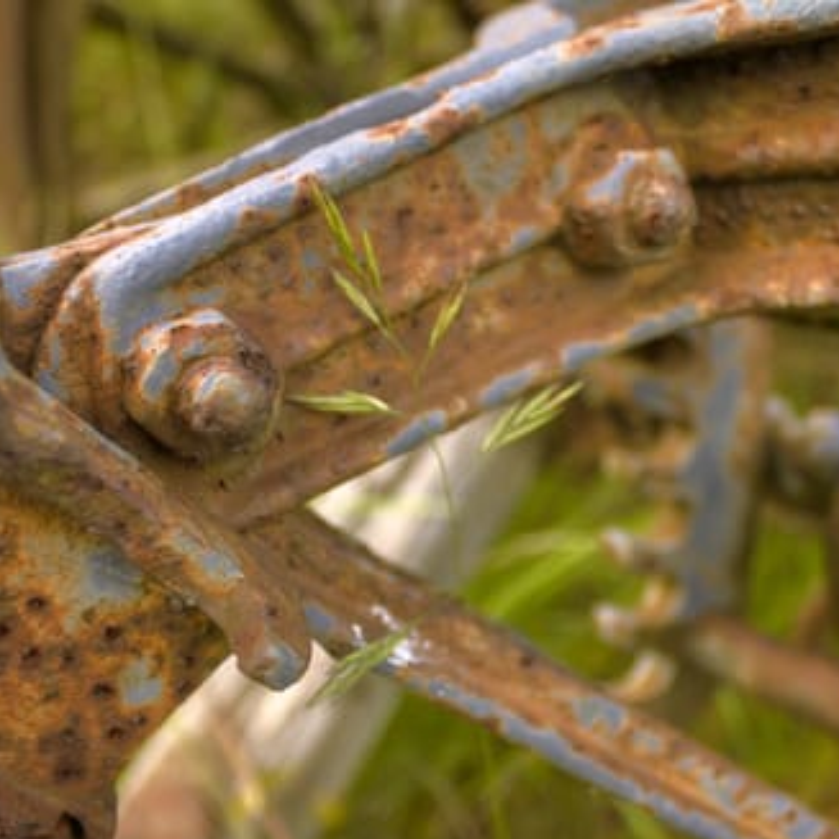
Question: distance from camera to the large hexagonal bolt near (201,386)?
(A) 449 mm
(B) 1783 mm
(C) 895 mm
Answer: (A) 449 mm

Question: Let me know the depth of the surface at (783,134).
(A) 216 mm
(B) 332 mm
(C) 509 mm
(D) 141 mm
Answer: (C) 509 mm

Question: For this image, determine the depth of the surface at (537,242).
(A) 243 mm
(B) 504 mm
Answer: (B) 504 mm

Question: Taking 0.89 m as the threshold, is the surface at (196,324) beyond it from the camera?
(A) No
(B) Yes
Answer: (A) No

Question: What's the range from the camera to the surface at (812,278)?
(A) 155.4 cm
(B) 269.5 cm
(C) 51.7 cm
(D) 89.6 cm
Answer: (C) 51.7 cm

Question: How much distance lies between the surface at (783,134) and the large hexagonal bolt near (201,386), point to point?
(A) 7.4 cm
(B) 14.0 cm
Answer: (B) 14.0 cm

